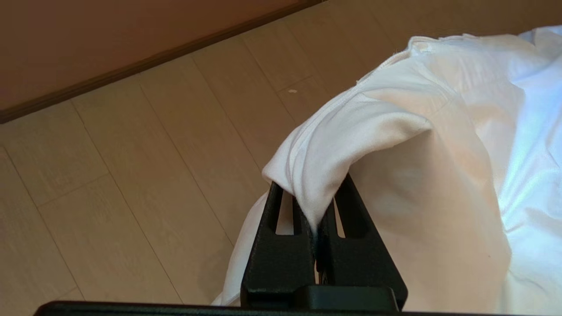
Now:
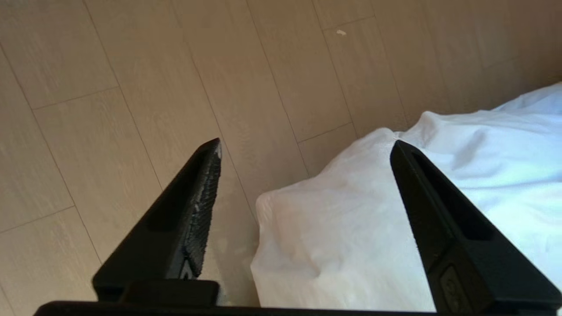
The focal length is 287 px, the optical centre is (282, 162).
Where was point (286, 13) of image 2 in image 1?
[243, 86]
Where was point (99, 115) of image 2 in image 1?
[95, 200]
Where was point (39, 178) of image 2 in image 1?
[44, 267]
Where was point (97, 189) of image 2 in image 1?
[97, 268]
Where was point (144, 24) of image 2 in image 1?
[126, 118]
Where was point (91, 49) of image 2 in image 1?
[84, 147]
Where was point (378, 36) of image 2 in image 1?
[325, 87]
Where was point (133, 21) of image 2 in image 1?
[117, 118]
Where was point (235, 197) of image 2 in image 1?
[225, 251]
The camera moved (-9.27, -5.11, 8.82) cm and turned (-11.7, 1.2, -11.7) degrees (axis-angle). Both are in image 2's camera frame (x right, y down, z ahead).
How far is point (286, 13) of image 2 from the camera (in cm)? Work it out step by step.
In image 1: (243, 86)
Lens distortion: small
Without the rotation = (243, 86) rotated by (11.7, -1.2, 11.7) degrees = (257, 11)
Parallax in x = 257 - 286 = -29 px
Pixels from centre = 257 - 282 = -25 px
Depth = (focal length * move right - pixels from centre * move ahead) / parallax = (287 * (-9.27) - (-25) * 8.82) / (-29) = (-2660.49 - (-220.5)) / (-29) = -2439.99 / (-29) = 84.1 cm
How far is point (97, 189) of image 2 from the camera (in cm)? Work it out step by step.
In image 1: (97, 268)
Lens distortion: small
Without the rotation = (97, 268) rotated by (11.7, -1.2, 11.7) degrees = (84, 168)
Parallax in y = 168 - 189 = -21 px
Pixels from centre = 168 - 162 = 6 px
Depth = (focal length * move down - pixels from centre * move ahead) / parallax = (287 * (-5.11) - 6 * 8.82) / (-21) = (-1466.57 - 52.92) / (-21) = -1519.49 / (-21) = 72.4 cm
